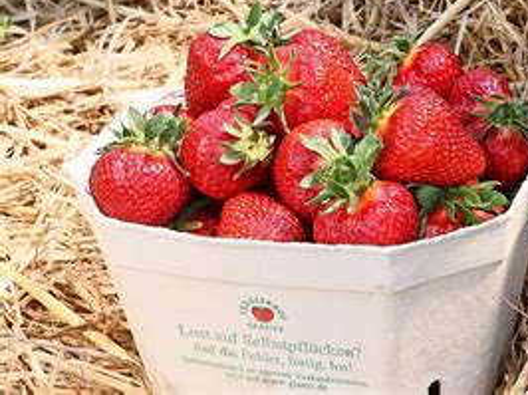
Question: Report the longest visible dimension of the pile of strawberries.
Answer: 17.3 cm

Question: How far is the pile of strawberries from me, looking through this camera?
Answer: 99.1 cm

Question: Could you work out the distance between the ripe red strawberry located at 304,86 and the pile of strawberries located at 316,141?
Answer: 4.5 cm

